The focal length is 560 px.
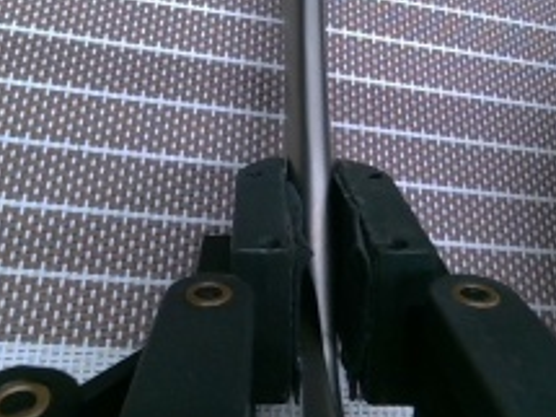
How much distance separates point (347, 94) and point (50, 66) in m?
0.066

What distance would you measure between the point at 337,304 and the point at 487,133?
69 millimetres

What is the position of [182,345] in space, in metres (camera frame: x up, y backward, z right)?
(-0.015, -0.062, -0.011)

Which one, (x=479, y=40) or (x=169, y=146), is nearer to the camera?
(x=169, y=146)

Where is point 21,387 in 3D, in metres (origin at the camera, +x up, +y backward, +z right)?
(-0.019, -0.059, -0.027)

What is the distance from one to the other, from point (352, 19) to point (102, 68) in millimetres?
62

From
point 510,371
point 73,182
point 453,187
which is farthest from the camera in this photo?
point 453,187

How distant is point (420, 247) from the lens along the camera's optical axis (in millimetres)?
77

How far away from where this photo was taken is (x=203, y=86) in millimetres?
122

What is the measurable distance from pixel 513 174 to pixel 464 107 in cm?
2.0

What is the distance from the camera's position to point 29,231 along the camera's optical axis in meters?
0.103

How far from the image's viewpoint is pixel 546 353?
6.2 centimetres

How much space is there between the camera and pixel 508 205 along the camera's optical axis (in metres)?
0.130

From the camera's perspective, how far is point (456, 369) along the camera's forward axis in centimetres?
6.4

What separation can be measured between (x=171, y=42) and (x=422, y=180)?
0.210 feet

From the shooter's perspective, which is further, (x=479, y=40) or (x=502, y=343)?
(x=479, y=40)

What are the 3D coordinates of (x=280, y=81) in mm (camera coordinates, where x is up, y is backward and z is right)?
(29, -127, 1)

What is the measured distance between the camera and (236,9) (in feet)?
0.428

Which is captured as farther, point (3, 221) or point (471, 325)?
point (3, 221)

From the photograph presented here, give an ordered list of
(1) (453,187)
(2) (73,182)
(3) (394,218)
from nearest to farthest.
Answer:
(3) (394,218) → (2) (73,182) → (1) (453,187)

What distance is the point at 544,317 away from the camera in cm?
12.3

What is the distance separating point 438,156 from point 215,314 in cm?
8.1

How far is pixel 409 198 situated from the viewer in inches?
4.92
